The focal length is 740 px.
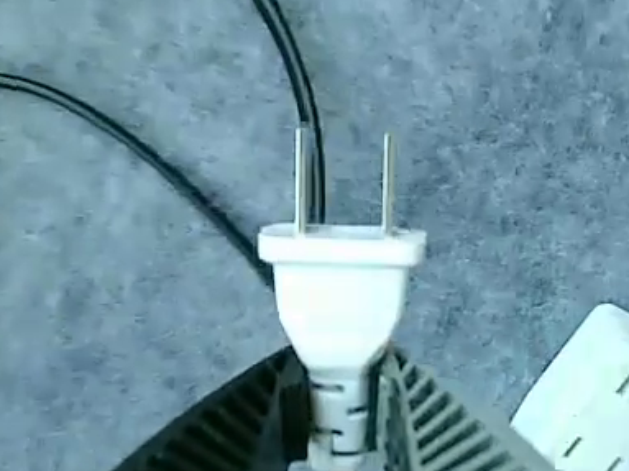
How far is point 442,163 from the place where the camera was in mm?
184

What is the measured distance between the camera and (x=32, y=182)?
20.3 cm

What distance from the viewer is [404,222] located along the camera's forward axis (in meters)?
0.190

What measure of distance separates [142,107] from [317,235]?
0.293 ft

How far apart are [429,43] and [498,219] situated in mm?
47

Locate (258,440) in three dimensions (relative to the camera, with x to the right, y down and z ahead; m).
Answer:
(-0.008, 0.029, 0.104)

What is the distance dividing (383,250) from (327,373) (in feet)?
0.077

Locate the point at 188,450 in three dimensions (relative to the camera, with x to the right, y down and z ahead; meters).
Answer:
(-0.017, 0.029, 0.101)

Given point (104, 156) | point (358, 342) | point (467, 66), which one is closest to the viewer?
point (358, 342)

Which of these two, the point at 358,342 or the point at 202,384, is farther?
the point at 202,384

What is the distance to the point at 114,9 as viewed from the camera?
187mm

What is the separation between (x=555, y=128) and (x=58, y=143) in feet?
0.416

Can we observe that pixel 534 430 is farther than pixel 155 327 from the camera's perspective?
No

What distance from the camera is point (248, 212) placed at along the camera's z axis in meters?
0.195

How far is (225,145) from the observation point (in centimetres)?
19.2

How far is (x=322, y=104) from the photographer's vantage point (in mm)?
185

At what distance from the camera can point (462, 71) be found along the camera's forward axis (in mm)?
178

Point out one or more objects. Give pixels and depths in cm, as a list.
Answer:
- plug (339,278): 12.0 cm
